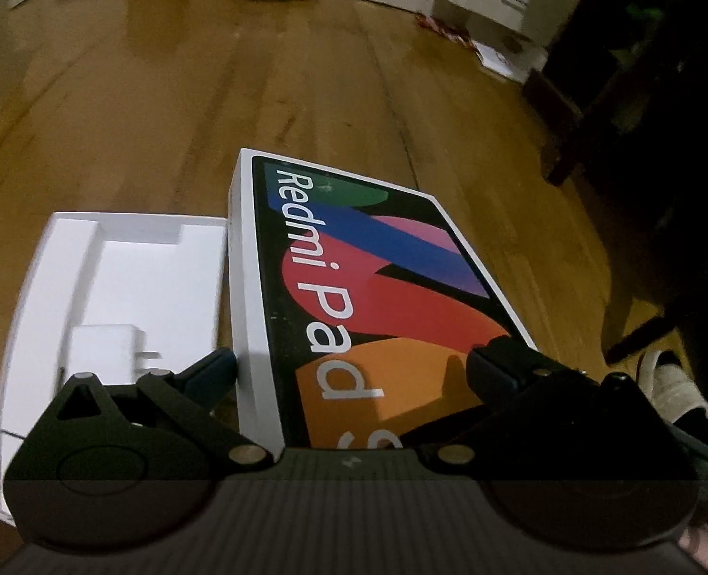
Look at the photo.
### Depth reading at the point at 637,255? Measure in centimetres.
51 centimeters

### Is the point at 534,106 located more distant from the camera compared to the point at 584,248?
Yes

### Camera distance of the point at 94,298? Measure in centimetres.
23 centimeters

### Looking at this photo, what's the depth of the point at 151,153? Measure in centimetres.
33 centimeters

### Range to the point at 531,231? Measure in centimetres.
43 centimeters

